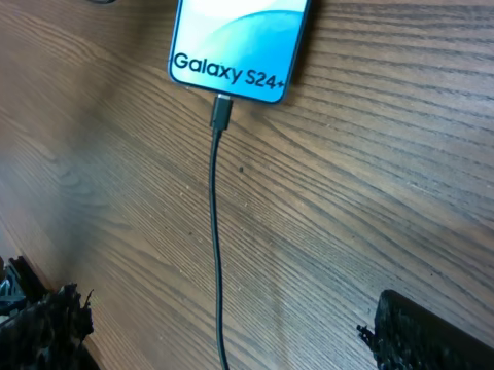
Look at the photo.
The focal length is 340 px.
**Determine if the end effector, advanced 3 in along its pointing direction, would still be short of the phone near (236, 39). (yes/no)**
yes

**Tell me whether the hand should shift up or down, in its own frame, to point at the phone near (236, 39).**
up

